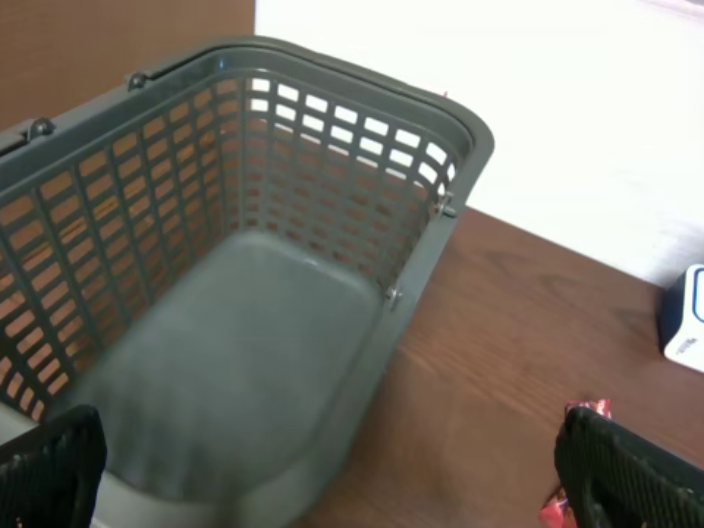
Where along the depth axis is the point at column 553, row 343, counting from the camera (centimetres)?
=> 64.0 centimeters
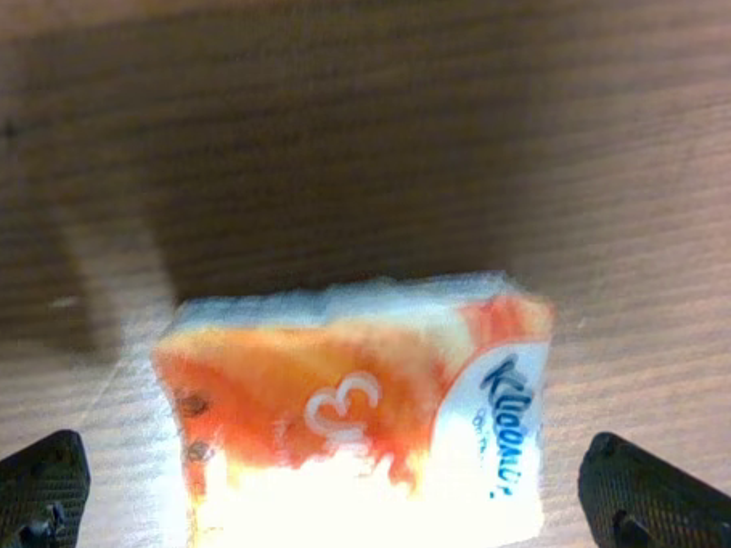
Where along the depth axis is the point at column 132, row 338, counting from the camera (centimetres)?
=> 10.9 centimeters
